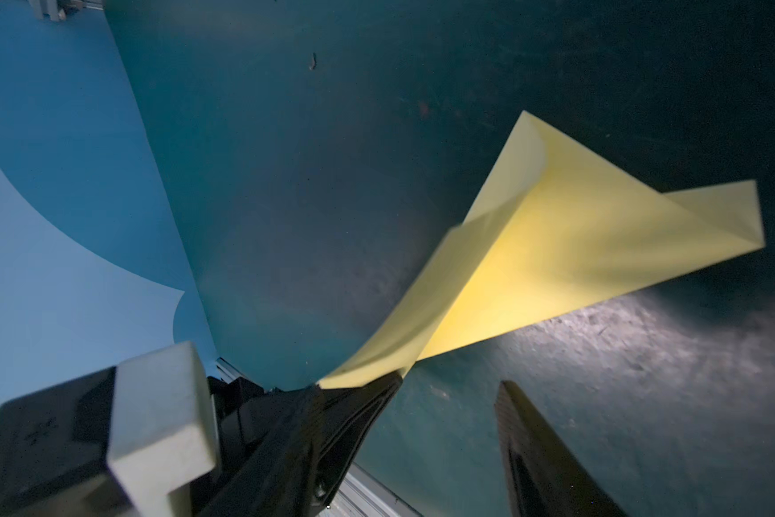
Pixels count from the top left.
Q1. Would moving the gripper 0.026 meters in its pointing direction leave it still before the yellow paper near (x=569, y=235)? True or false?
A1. true

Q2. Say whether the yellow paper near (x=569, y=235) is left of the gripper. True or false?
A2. false

